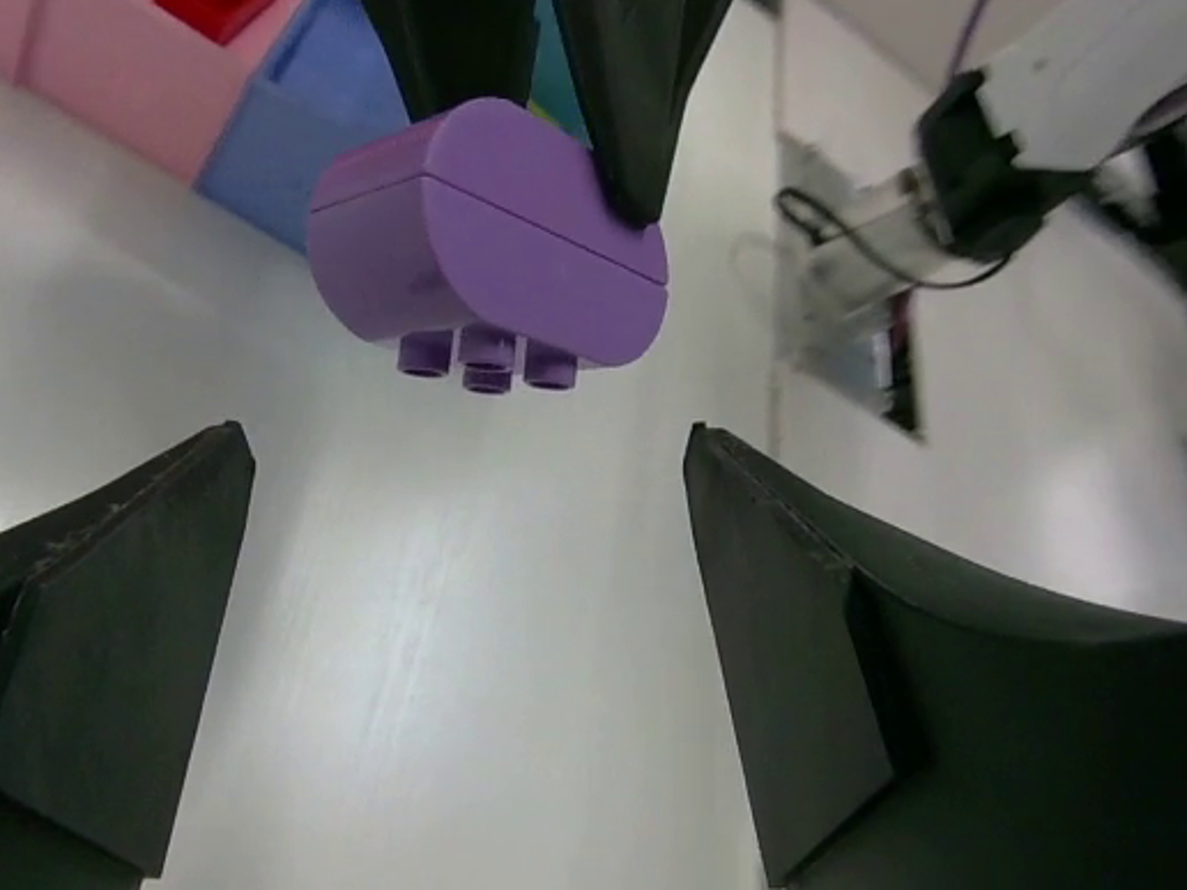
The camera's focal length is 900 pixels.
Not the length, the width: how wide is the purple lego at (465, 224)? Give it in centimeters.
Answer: 5.0 centimeters
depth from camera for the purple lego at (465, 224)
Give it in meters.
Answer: 0.138 meters
